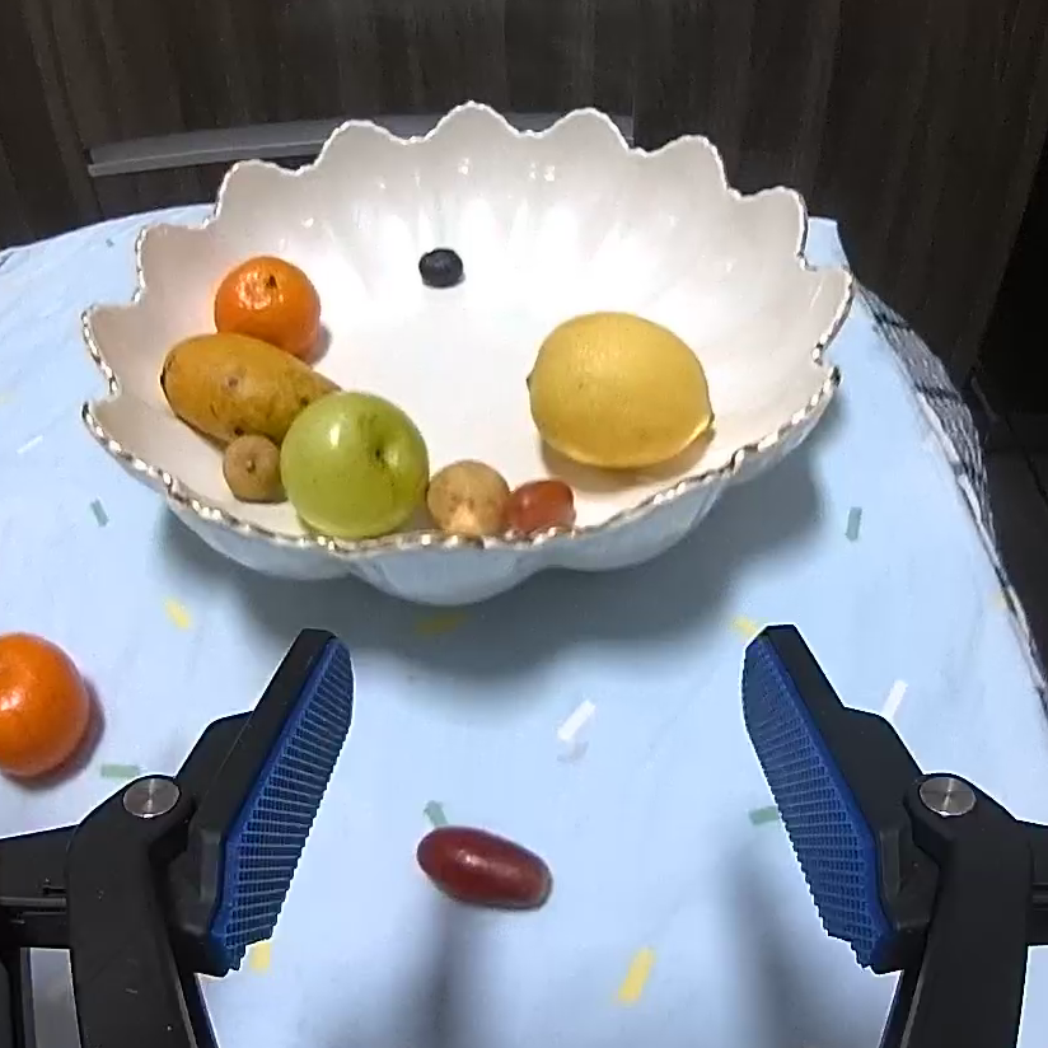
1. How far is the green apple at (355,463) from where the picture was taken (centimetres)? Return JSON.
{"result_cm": 23.2}
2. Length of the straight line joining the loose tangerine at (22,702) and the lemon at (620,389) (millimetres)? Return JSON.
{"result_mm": 209}
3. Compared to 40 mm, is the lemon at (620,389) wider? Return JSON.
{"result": true}
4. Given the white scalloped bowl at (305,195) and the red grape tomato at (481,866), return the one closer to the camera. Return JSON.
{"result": "red grape tomato"}
